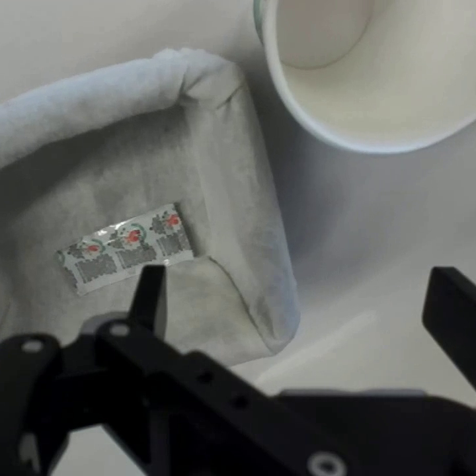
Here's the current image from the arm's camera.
The silvery printed packet has a depth from the camera of 10.9 inches.
The silvery printed packet is approximately 1.3 inches in width.
The object referred to as the silvery printed packet is roughly 2.8 inches long.
